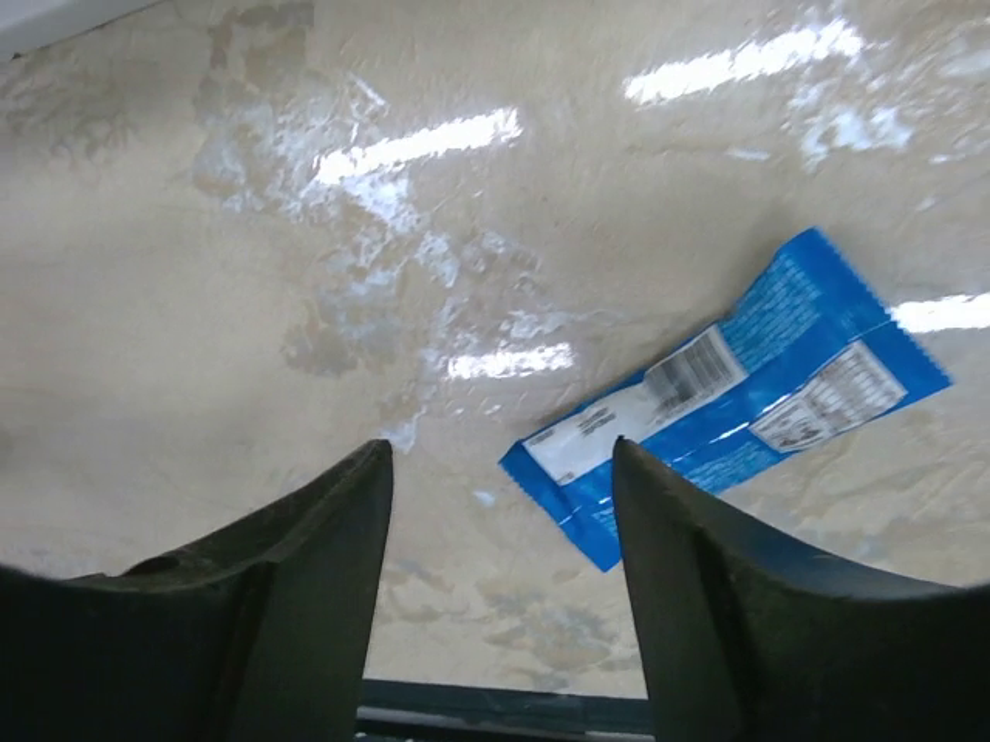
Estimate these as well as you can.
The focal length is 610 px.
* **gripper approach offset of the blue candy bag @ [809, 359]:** 4cm.
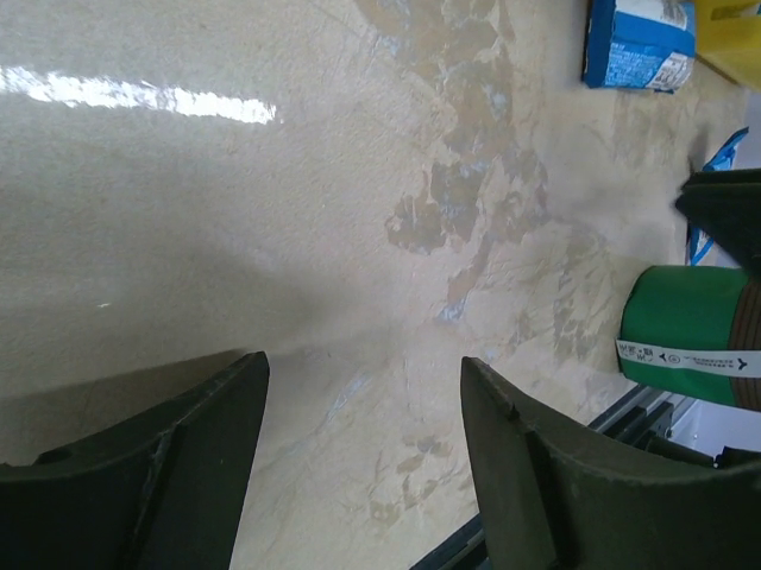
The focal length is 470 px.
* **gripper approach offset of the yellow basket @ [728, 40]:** 28cm.
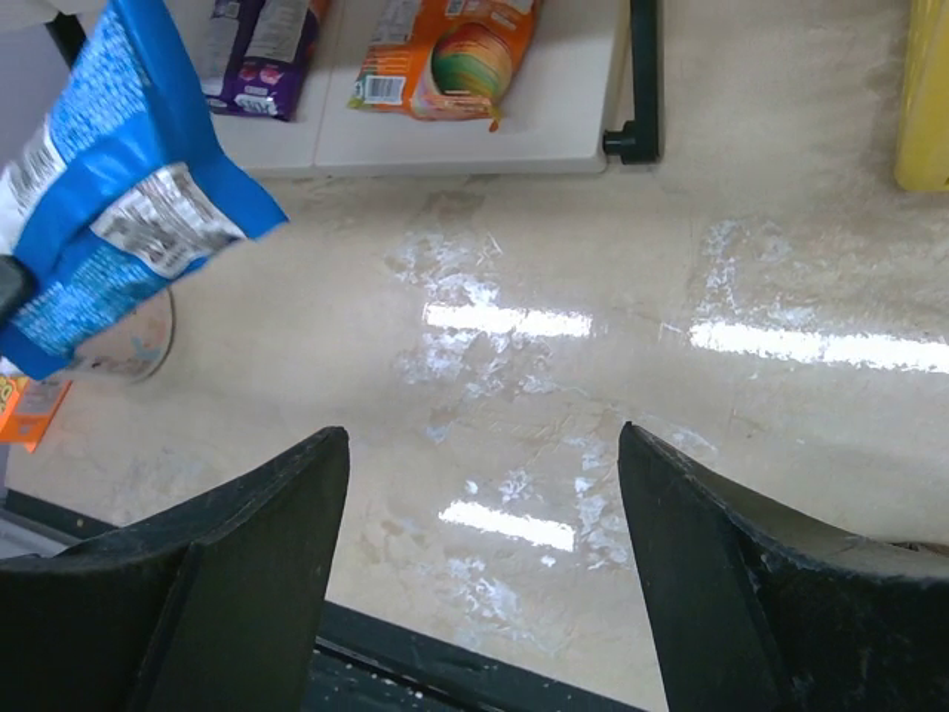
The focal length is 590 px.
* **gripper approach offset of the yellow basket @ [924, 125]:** 14cm.
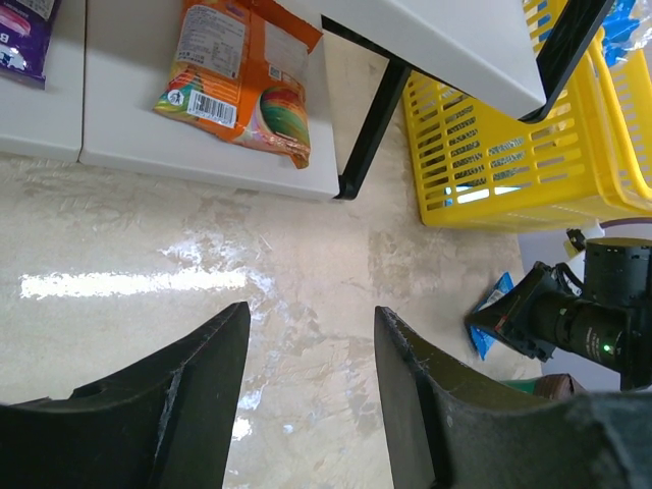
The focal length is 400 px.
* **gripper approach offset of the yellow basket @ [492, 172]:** 27cm.
